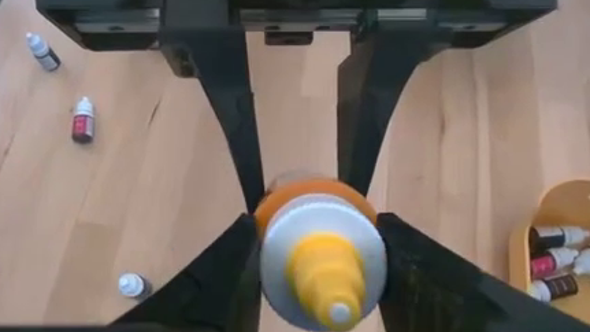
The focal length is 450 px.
Estimate the camera's range to the spot at pixel [366, 15]. Answer in a sentence. Looking through the camera, the spot at pixel [366, 15] is about 17.1 cm away.
Camera distance of the spot at pixel [505, 113]? Answer in a sentence. Seen from the camera, the spot at pixel [505, 113] lies at a depth of 45.5 cm.
please estimate depth for the spot at pixel [468, 124]
Answer in a sentence. The picture puts the spot at pixel [468, 124] at a depth of 45.0 cm.
I'm trying to figure out how much farther back the spot at pixel [482, 10] is than the spot at pixel [362, 199]. Any idea? Answer in a sentence. The additional distance from the camera to the spot at pixel [482, 10], beyond the spot at pixel [362, 199], is 5.7 cm.
Depth check: which is nearer the camera, the spot at pixel [488, 231] or the spot at pixel [364, 257]? Answer in a sentence. In the comparison between the spot at pixel [488, 231] and the spot at pixel [364, 257], the closer to the camera is the spot at pixel [364, 257].
Can you measure the spot at pixel [505, 113] to the spot at pixel [366, 15]? Answer in a sentence. distance from the spot at pixel [505, 113] to the spot at pixel [366, 15] is roughly 33.8 cm
Work out how far the spot at pixel [482, 10] is from the spot at pixel [488, 231]. Answer in a sentence. Measured in 3D, the distance from the spot at pixel [482, 10] to the spot at pixel [488, 231] is 28.7 cm.
